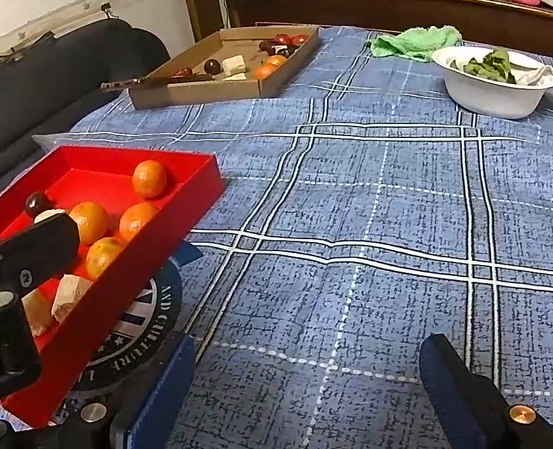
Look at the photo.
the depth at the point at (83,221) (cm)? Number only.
26.6
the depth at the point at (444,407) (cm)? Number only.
8.0
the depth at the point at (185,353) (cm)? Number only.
9.8
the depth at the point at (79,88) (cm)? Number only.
110.5
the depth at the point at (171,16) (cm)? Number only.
148.5
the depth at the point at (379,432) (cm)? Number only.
14.4
